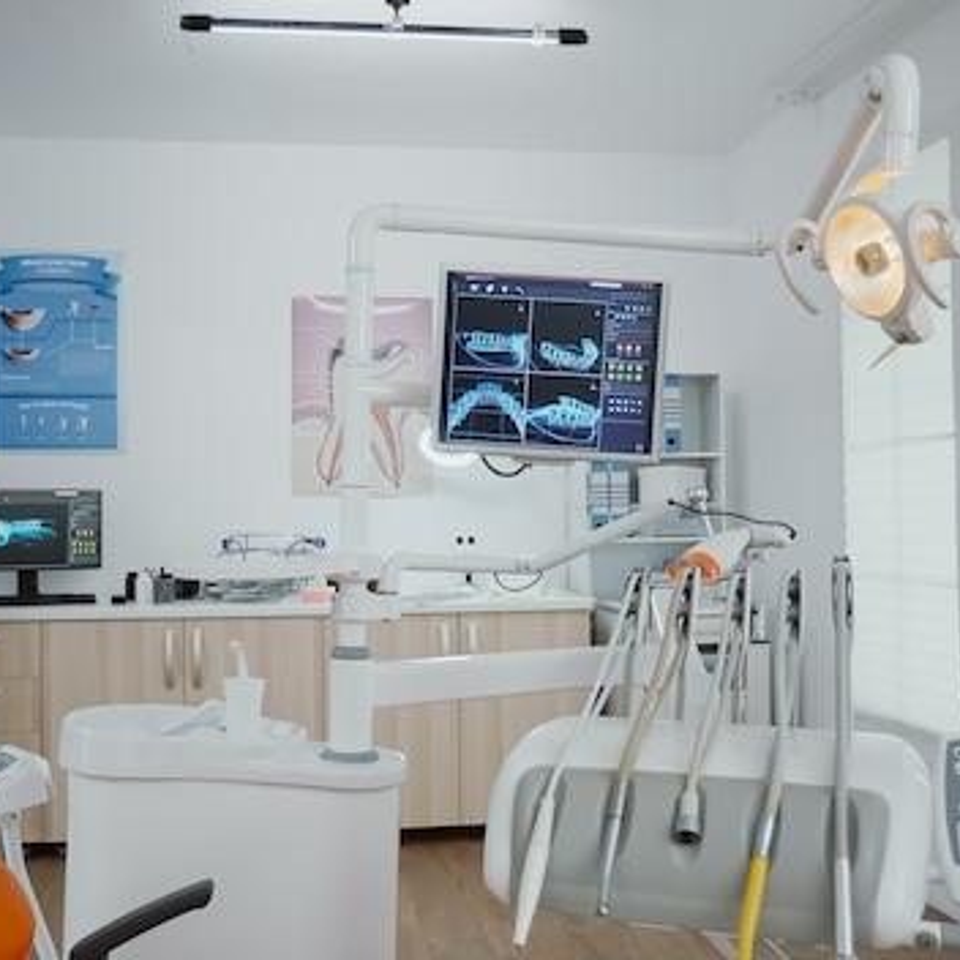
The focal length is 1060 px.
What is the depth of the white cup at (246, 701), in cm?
194.0
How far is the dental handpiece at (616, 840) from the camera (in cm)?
128.0
